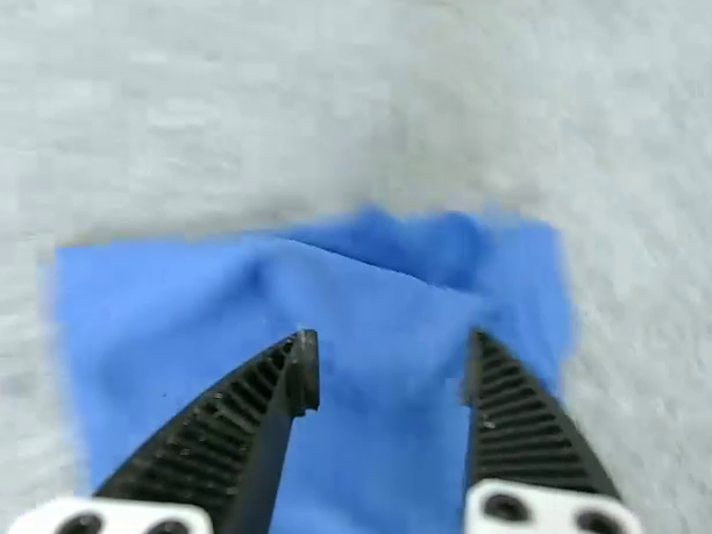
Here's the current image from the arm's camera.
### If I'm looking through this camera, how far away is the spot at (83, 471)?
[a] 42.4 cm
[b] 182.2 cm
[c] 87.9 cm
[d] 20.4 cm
[d] 20.4 cm

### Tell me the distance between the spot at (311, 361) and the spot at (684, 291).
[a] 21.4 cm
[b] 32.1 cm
[a] 21.4 cm

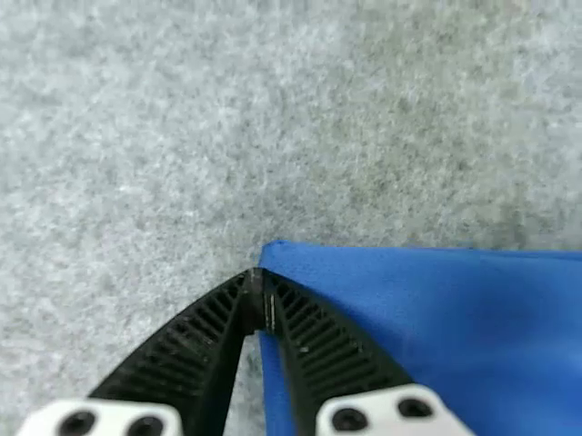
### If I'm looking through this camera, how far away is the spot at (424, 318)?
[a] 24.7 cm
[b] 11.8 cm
[b] 11.8 cm

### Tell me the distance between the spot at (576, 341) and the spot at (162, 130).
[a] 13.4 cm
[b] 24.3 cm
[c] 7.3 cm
[a] 13.4 cm

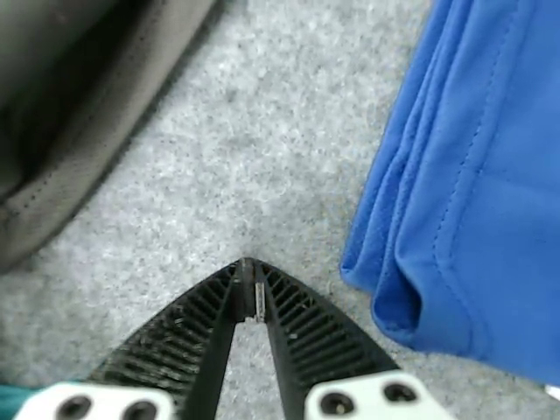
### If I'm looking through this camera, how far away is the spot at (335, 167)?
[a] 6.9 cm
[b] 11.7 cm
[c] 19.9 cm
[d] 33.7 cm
[b] 11.7 cm

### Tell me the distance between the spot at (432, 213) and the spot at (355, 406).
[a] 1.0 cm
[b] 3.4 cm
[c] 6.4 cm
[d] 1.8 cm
[c] 6.4 cm

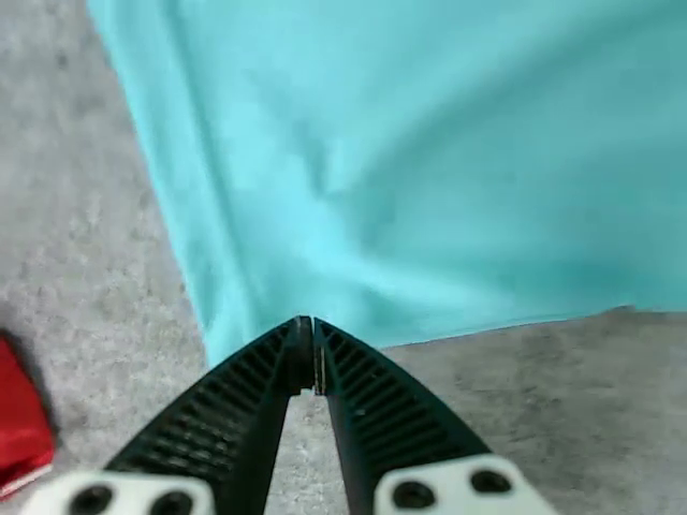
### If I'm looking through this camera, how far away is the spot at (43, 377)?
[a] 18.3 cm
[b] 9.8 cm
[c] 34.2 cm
[a] 18.3 cm

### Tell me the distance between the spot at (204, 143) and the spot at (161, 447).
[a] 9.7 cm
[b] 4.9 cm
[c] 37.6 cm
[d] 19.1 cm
[a] 9.7 cm

